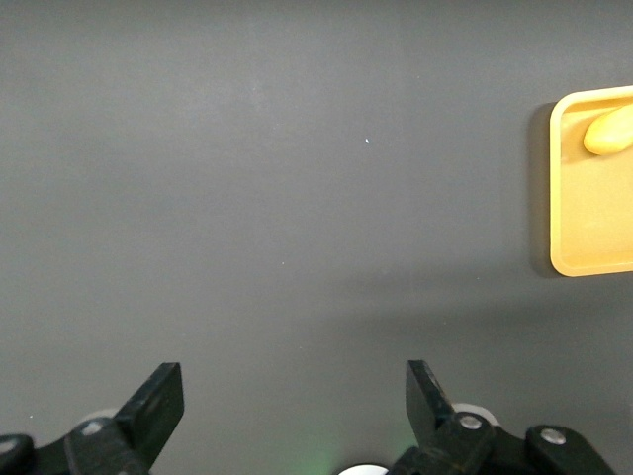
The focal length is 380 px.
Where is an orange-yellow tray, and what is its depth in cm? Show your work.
Location: (589, 185)
Opposite edges: (591, 91), (591, 273)
Size in the image = 273 - 91 = 182 px
Actual size ≈ 25.7 cm
Depth = focal length × actual size / size in the image = 380 × 25.7 / 182 = 53.7 cm
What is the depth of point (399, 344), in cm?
62.2
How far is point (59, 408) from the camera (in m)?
0.661
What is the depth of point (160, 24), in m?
0.545
